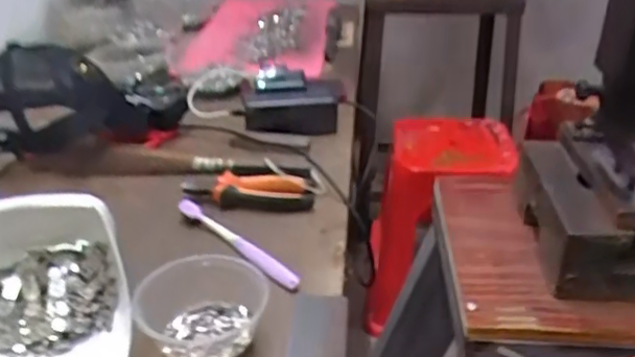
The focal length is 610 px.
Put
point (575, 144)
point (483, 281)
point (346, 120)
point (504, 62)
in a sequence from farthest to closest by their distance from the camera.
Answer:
point (504, 62) > point (346, 120) > point (575, 144) > point (483, 281)

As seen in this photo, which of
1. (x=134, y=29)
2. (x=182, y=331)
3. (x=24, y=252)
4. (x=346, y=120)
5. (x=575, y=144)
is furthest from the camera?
(x=134, y=29)

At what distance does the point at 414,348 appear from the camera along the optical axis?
3.195ft

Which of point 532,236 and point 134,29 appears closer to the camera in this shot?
point 532,236

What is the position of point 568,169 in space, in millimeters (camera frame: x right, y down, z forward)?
(289, -10, 703)

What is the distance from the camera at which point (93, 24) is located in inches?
45.59

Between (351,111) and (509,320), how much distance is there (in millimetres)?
396

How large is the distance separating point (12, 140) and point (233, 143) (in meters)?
0.281

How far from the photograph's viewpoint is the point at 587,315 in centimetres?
59.5

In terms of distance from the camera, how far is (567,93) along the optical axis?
1.694 meters

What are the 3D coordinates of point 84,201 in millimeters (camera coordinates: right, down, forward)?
(-212, 21, 556)

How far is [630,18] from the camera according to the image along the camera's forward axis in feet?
1.968

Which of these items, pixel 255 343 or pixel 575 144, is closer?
pixel 255 343

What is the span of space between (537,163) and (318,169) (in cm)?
26.0

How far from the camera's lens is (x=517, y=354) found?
1.962ft

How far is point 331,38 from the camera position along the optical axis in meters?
1.347

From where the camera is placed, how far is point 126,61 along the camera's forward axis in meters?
1.077

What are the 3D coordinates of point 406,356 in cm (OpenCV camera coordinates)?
(14.2, 28.4, 97.6)

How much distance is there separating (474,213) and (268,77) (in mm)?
391

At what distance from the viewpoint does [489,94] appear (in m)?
1.988

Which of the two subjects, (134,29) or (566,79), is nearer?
(134,29)

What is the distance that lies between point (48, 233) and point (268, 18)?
81.4 cm

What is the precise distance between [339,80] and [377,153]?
1.028m
